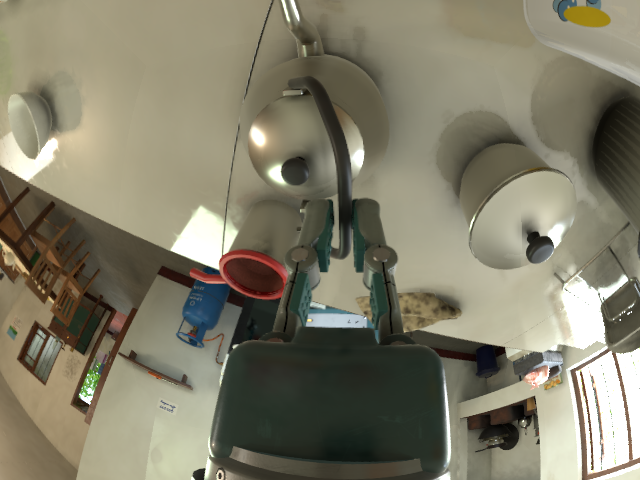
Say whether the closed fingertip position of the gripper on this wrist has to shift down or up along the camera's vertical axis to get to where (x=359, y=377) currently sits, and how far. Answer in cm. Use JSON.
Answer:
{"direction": "down", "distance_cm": 3.7}

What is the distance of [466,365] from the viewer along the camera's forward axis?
2512 millimetres

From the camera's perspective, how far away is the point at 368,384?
0.050 meters

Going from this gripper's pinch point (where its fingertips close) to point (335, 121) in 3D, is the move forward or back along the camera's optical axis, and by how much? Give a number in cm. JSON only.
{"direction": "back", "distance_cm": 2.3}

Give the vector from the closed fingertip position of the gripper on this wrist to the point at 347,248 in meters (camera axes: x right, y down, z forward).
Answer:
(0.004, 0.011, 0.014)

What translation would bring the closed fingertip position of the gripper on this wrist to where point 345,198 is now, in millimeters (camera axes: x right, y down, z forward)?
(1, -11, -9)

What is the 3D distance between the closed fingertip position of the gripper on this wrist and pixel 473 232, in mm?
160

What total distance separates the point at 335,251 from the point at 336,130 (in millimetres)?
74

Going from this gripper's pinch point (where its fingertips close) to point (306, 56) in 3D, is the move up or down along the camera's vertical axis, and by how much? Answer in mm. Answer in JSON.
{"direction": "up", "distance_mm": 139}

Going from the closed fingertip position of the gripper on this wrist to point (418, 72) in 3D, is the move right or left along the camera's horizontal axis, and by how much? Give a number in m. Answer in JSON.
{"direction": "right", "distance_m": 0.080}

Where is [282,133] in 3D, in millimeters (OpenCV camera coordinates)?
(-24, -67, 151)

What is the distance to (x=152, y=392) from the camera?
1.405 m

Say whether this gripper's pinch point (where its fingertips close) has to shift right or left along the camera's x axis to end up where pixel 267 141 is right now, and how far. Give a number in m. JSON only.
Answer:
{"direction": "left", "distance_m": 0.045}

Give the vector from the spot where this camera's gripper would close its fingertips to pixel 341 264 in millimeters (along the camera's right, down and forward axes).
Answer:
(22, 44, 272)

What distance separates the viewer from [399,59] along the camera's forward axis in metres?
0.184

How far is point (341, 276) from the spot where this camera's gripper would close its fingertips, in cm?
30.2

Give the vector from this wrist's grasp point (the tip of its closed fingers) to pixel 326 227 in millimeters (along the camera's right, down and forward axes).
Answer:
(-8, 1, -11)

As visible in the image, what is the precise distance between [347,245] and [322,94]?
0.074 m

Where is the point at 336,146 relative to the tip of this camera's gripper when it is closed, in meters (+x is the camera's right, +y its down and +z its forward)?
(-0.004, -0.031, -0.022)
